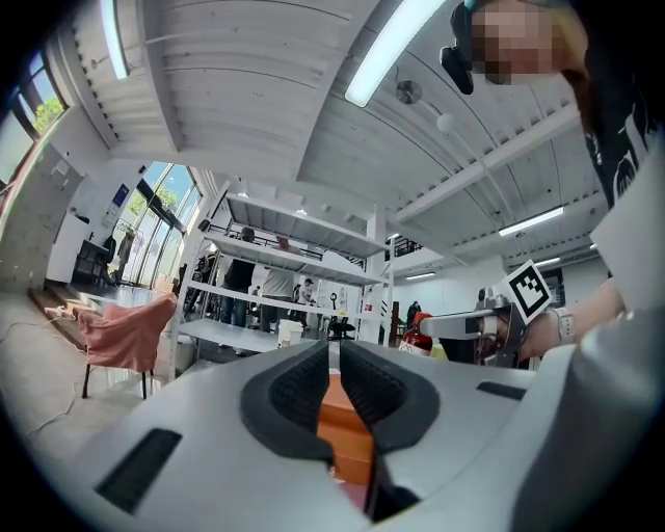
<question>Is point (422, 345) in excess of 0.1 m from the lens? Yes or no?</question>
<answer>Yes</answer>
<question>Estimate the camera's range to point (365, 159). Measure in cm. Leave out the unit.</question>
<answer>181.3</answer>
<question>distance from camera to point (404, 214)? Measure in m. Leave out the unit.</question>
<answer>2.560</answer>
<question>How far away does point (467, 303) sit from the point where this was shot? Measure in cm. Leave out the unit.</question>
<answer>375.5</answer>
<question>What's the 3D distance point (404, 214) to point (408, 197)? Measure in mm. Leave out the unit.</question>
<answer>316</answer>
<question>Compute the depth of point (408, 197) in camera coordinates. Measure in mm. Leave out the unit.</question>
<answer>2331</answer>
